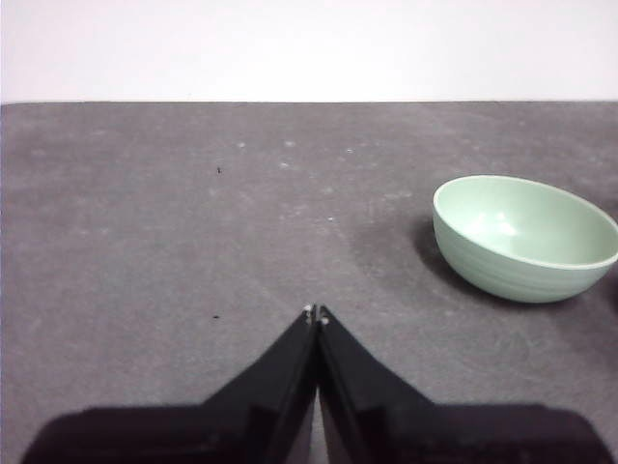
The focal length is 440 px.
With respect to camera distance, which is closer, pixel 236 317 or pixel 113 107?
pixel 236 317

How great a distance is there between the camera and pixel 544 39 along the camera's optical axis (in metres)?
0.78

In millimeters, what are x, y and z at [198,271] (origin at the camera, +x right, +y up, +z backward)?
(-93, -30, -348)

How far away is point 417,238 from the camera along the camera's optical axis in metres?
0.41

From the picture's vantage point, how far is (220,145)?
0.57 metres

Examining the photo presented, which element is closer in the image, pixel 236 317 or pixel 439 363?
pixel 439 363

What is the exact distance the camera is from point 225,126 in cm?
63.7

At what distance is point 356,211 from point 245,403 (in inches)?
14.80

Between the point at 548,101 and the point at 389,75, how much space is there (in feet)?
1.09

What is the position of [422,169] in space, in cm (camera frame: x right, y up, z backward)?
(13.3, 7.9, -54.7)

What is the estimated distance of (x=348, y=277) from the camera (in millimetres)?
351

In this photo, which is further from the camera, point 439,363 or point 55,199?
point 55,199

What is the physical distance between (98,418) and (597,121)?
0.90 meters

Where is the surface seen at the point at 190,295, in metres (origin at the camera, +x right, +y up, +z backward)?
(-0.092, -0.046, -0.324)

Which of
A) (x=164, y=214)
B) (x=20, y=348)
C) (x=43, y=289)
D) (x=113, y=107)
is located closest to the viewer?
(x=20, y=348)

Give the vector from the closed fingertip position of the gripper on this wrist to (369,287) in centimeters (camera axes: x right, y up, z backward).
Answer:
(4.2, -1.6, -21.1)

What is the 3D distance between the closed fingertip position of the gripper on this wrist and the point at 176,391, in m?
0.16

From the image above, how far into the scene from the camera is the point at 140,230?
1.290 feet

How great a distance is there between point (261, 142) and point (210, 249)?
0.848 feet

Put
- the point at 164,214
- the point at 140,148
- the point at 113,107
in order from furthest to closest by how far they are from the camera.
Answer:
the point at 113,107 > the point at 140,148 > the point at 164,214

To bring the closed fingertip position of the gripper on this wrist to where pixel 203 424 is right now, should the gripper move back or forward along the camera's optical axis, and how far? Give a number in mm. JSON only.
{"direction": "back", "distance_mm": 78}

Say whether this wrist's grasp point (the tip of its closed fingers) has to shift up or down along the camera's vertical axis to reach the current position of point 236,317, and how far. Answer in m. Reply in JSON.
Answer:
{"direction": "down", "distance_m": 0.032}

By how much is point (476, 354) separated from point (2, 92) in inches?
29.73

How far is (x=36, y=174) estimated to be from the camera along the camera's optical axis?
474mm

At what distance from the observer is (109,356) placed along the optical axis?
0.27m

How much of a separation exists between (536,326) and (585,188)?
0.29 m

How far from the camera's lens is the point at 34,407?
24.0 cm
